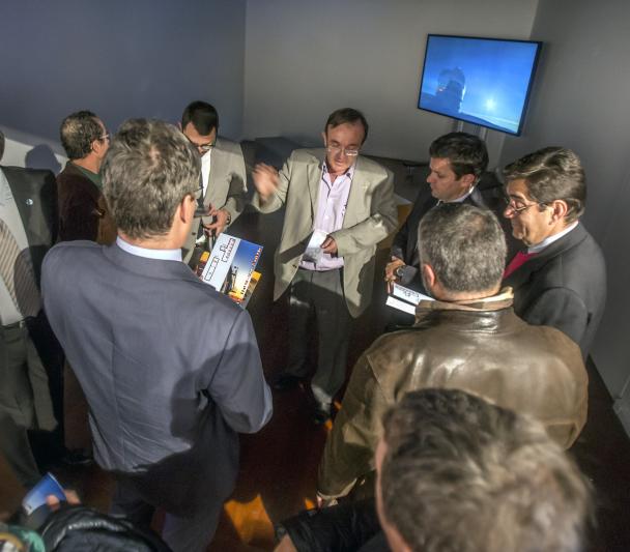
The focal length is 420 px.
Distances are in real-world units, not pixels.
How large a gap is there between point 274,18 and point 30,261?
717 centimetres

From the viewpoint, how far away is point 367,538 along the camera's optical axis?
855 mm

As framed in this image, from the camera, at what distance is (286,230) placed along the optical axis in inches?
90.0

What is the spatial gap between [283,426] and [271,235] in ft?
8.84

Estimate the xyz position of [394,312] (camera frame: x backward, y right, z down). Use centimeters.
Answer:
(-271, 51, 24)

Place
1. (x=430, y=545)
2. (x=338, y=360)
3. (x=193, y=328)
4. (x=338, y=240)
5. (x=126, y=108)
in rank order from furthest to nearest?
(x=126, y=108) → (x=338, y=360) → (x=338, y=240) → (x=193, y=328) → (x=430, y=545)

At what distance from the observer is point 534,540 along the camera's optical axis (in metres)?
0.48

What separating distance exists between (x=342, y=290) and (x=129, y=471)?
1.34 metres

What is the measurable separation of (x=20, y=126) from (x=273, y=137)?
534cm

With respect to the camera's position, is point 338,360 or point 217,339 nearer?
point 217,339

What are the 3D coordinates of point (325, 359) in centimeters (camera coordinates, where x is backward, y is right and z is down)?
(-244, 6, 49)

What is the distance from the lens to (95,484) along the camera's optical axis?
2.04 meters

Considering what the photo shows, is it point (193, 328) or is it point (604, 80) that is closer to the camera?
point (193, 328)

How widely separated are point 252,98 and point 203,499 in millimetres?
7637

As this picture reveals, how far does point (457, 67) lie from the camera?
6297 mm

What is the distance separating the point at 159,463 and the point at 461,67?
673 centimetres

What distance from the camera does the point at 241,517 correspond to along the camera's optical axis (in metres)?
1.95

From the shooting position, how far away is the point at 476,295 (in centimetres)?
110

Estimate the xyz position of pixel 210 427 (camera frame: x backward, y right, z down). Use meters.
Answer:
(-1.24, -0.31, 0.45)

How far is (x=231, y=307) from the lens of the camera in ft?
3.34

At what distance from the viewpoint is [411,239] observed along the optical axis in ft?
7.41

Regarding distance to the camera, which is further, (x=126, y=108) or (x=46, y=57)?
(x=126, y=108)

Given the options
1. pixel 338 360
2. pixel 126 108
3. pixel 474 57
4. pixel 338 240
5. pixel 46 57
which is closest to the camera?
pixel 338 240
